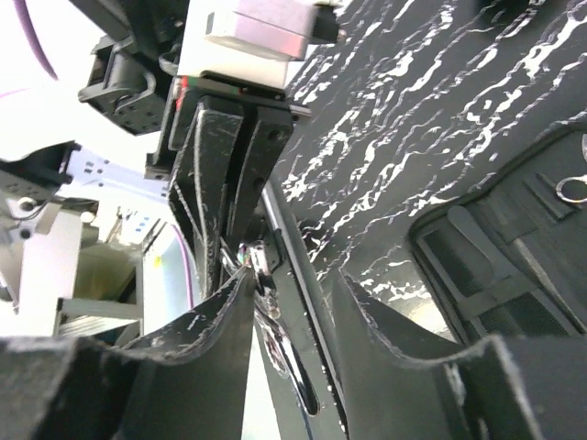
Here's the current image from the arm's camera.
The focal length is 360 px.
[request] How much distance separates the camera from the spot at (227, 271) (millimetres)? Just the number.
[reply] 222
[request] Assess if the spot at (247, 109) is at a larger distance from the camera than the spot at (142, 266).
[reply] nope
[request] How much more distant from the viewpoint is the spot at (356, 205) than the spot at (165, 95) (millimetres)? Just the number.
[reply] 269
